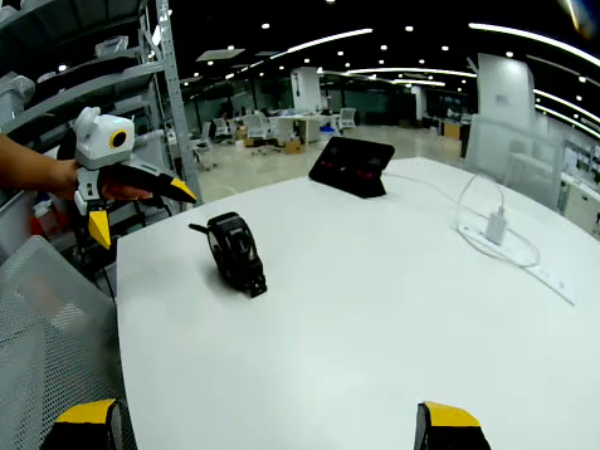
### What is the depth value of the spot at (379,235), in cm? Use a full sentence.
The distance from the camera to the spot at (379,235) is 43.2 cm.

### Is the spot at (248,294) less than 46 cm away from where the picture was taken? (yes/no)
yes

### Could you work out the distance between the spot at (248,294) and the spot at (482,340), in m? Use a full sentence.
Between the spot at (248,294) and the spot at (482,340), the distance is 0.289 m.

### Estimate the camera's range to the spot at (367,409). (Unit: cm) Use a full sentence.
The camera sees the spot at (367,409) at a depth of 17.6 cm.

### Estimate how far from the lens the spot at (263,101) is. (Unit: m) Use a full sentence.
The depth of the spot at (263,101) is 5.428 m.

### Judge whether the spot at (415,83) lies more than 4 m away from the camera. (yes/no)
yes

